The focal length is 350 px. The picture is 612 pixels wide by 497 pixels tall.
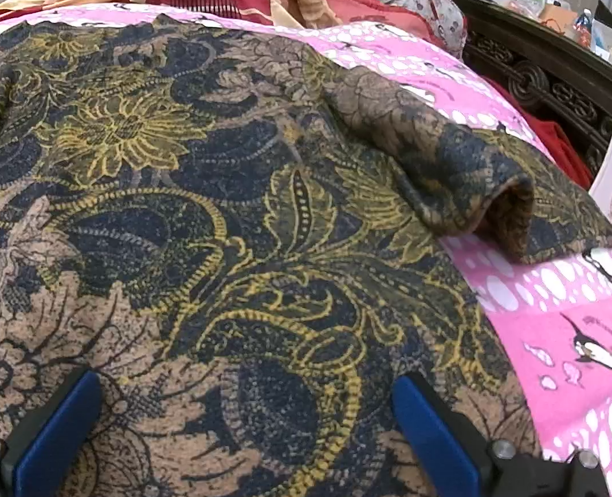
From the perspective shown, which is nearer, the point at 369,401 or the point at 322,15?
the point at 369,401

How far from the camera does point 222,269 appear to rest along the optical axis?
0.441 ft

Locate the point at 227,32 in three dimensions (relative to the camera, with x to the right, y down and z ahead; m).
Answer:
(-0.059, -0.187, 0.255)

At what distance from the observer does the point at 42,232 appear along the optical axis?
4.62 inches

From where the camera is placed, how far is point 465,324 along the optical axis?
5.14 inches

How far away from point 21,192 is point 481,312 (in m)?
0.219

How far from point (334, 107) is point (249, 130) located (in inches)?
2.72

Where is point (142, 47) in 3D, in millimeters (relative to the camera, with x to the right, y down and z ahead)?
(-115, -156, 212)

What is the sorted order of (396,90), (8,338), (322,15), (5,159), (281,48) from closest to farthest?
1. (8,338)
2. (5,159)
3. (396,90)
4. (281,48)
5. (322,15)

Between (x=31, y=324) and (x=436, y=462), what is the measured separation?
13.6 cm

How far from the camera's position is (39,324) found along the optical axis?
93 mm

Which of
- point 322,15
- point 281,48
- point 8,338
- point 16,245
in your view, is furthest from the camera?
point 322,15

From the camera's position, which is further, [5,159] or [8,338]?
[5,159]

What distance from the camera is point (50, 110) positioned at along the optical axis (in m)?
0.168

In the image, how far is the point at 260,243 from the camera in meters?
0.148

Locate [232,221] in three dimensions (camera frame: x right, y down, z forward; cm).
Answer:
(-3.2, -1.2, 15.3)

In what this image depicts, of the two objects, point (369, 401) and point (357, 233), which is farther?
point (357, 233)

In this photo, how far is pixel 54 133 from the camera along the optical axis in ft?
0.522

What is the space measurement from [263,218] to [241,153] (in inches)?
1.81

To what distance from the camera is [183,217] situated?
14.7 centimetres

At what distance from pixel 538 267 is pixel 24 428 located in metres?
0.279

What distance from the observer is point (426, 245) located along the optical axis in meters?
0.165

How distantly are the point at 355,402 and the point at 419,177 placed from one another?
4.77 inches
